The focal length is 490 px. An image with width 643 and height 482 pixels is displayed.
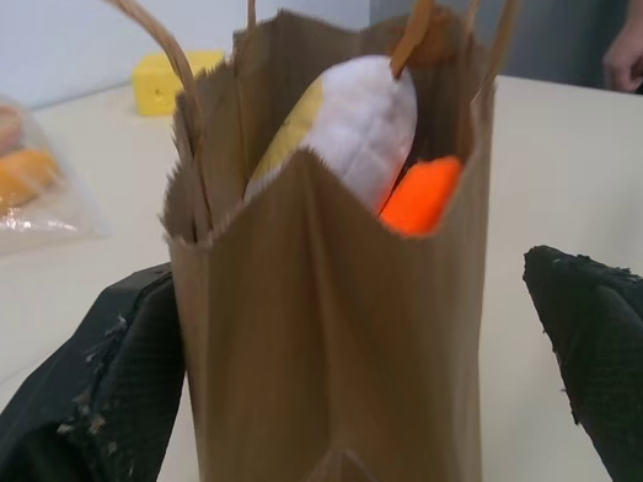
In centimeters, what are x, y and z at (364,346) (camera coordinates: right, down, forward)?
(0.7, 1.8, 8.4)

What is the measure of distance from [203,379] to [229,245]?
2.2 centimetres

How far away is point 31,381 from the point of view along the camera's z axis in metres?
0.064

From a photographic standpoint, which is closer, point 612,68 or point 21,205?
point 21,205

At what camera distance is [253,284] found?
0.244 ft

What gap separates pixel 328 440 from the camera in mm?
107

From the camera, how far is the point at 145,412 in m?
0.070

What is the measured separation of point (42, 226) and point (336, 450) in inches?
12.36

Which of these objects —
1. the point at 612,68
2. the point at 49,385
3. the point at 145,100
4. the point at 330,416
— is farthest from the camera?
the point at 612,68

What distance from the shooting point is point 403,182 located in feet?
0.388

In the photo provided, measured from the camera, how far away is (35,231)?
1.112 feet

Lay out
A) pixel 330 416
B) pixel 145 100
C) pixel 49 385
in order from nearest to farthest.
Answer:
pixel 49 385
pixel 330 416
pixel 145 100

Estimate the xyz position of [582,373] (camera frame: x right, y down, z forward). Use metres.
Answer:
(0.043, 0.022, 0.079)

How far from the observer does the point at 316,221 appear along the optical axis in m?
0.078

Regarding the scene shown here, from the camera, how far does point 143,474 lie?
6.9 centimetres

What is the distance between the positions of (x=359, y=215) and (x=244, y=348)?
2.8cm

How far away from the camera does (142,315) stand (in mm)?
69

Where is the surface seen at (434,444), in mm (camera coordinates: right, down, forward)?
(21, 38, 89)

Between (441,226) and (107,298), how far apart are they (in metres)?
0.051

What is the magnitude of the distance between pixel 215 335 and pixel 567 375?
61 mm

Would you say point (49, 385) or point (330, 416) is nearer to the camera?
point (49, 385)
